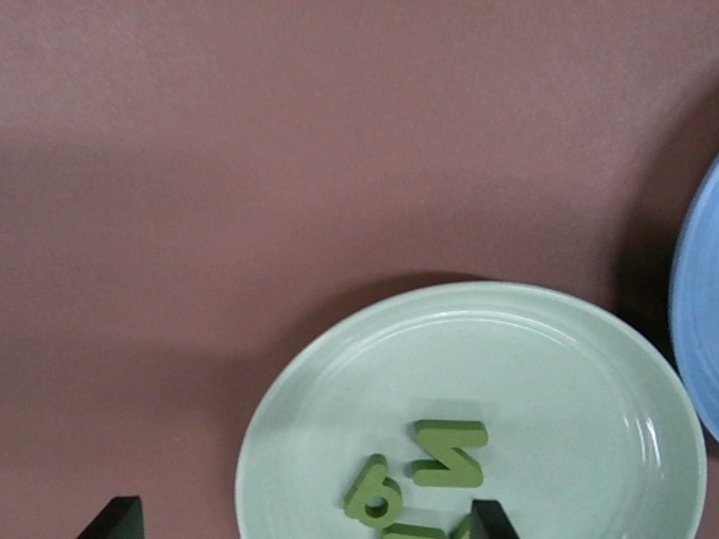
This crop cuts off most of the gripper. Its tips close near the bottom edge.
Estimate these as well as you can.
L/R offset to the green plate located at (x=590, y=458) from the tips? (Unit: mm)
right by 124 millimeters

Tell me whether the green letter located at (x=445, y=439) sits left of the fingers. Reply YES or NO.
NO

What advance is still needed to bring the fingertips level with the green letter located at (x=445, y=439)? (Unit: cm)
8.3 centimeters

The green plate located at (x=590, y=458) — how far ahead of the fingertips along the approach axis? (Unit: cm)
9.1 centimeters

